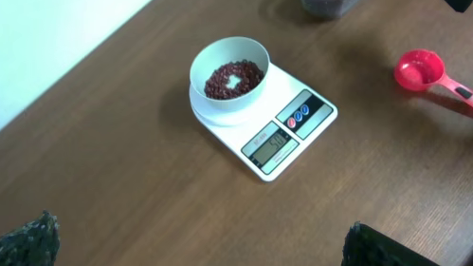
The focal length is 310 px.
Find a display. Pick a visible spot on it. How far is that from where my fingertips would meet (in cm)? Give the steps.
Where the fingertips would meet: at (202, 238), depth ≈ 9.5 cm
Display: at (276, 142), depth ≈ 44.8 cm
Ahead = object depth − fingertip depth = 44.8 − 9.5 = 35.3 cm
Right of the fingertips ≈ 10.3 cm
Down from the fingertips ≈ -1.5 cm
Total distance = √(ahead² + right² + down²) = √(35.3² + 10.3² + (-1.5)²) = 36.8 cm
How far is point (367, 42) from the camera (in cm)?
51.2
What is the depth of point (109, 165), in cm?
53.2
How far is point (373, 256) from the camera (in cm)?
8.3
